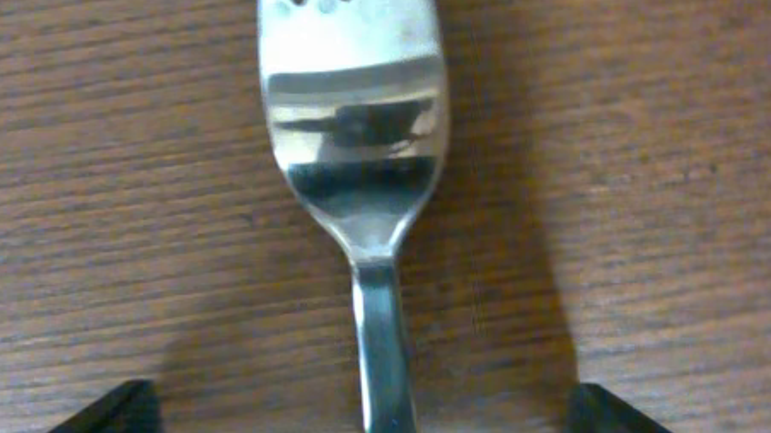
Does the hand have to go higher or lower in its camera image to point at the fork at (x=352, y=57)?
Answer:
Up.
